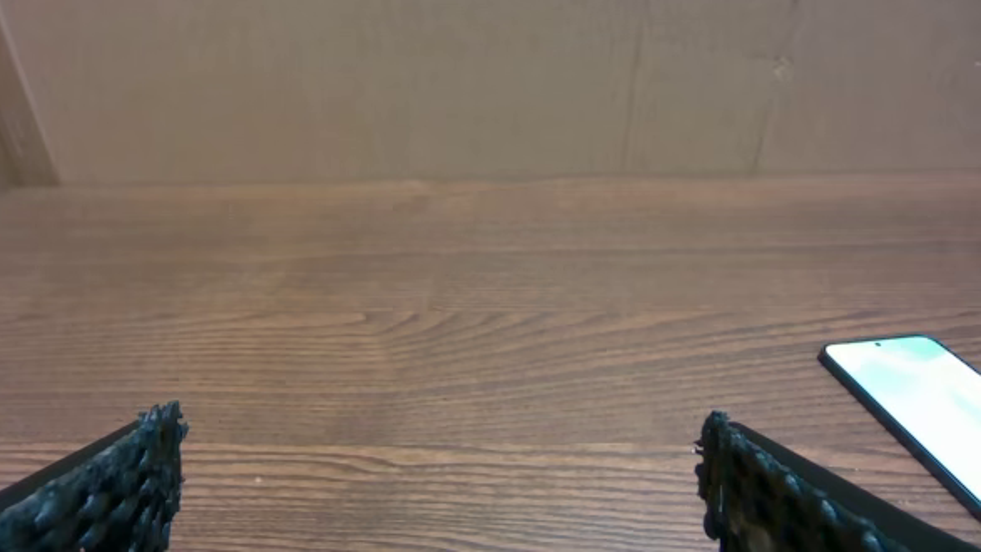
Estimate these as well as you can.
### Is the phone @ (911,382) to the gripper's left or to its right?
Right

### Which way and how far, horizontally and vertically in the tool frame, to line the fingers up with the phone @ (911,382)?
27.3 cm to the right / 13.5 cm down

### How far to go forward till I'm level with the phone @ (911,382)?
18.0 cm

